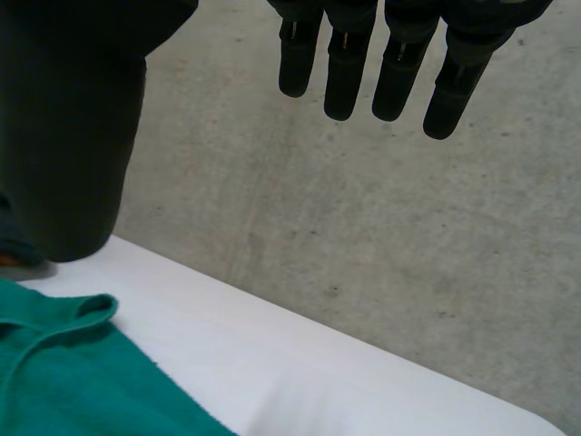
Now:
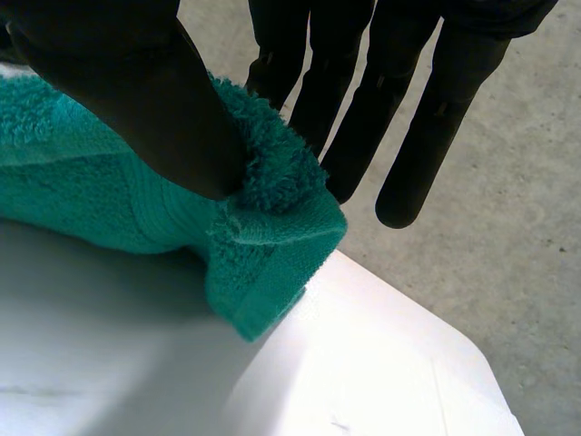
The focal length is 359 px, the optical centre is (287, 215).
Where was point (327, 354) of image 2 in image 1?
out of view
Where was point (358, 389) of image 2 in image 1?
out of view
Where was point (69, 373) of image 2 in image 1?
out of view
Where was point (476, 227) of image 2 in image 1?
[515, 308]
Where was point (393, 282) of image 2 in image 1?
[453, 374]
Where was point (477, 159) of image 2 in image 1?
[498, 247]
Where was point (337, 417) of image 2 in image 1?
out of view
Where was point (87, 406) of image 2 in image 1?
out of view
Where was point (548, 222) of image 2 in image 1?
out of view
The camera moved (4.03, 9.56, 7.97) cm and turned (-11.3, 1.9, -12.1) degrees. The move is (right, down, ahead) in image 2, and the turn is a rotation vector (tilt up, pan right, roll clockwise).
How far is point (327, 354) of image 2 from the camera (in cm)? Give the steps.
Same point in image 1: out of view, so can't triangulate
Depth by eye ≈ 36.5 cm
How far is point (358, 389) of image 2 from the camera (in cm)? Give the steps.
Same point in image 1: out of view, so can't triangulate
Depth by eye ≈ 34.3 cm
